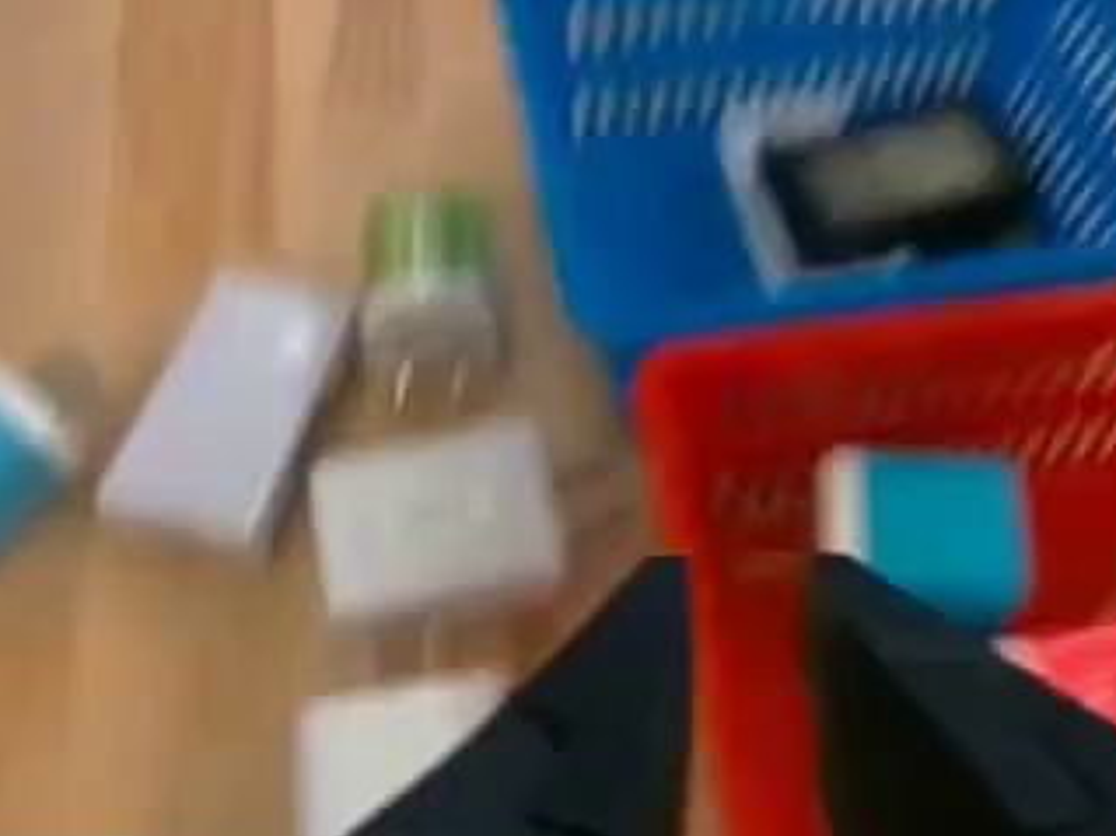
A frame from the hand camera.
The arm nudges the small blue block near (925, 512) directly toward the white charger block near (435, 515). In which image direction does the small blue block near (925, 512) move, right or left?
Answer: Left
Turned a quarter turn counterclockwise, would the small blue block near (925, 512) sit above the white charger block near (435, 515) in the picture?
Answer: Yes
